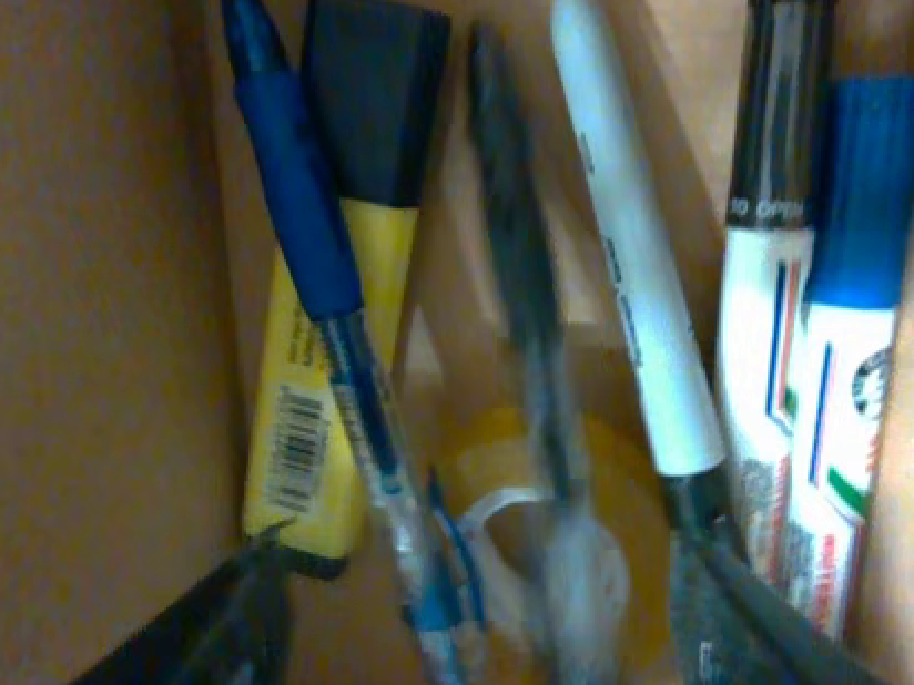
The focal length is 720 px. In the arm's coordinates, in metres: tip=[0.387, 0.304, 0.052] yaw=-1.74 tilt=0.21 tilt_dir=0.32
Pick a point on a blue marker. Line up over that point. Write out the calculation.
Blue marker: pixel (298, 180)
Spot straight below the gripper: (510, 431)
Offset right in the image ≈ -0.037 m
Offset up in the image ≈ 0.049 m
Image right, in the arm's axes = (cos(yaw), sin(yaw)) = (cos(-1.74), sin(-1.74)) = (-0.168, -0.986)
Image up, in the arm's axes = (-sin(yaw), cos(yaw)) = (0.986, -0.168)
Move = offset right × image right + offset up × image up = -0.037 × (-0.168, -0.986) + 0.049 × (0.986, -0.168) = (0.055, 0.028) m
Goal = tip + move = (0.387, 0.304) + (0.055, 0.028) = (0.442, 0.332) m
Length of the move = √(0.055² + 0.028²) = 0.062 m
Lined up before the move (within 0.02 m)? 0.062 ≥ 0.02, so no
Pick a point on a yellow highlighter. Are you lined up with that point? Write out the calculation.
Yellow highlighter: pixel (376, 41)
Spot straight below the gripper: (510, 431)
Offset right in the image ≈ -0.024 m
Offset up in the image ≈ 0.072 m
Image right, in the arm's axes = (cos(yaw), sin(yaw)) = (cos(-1.74), sin(-1.74)) = (-0.168, -0.986)
Image up, in the arm's axes = (-sin(yaw), cos(yaw)) = (0.986, -0.168)
Move = offset right × image right + offset up × image up = -0.024 × (-0.168, -0.986) + 0.072 × (0.986, -0.168) = (0.075, 0.012) m
Goal = tip + move = (0.387, 0.304) + (0.075, 0.012) = (0.462, 0.316) m
Length of the move = √(0.075² + 0.012²) = 0.076 m
Lined up (within 0.02 m)? 0.076 ≥ 0.02, so no
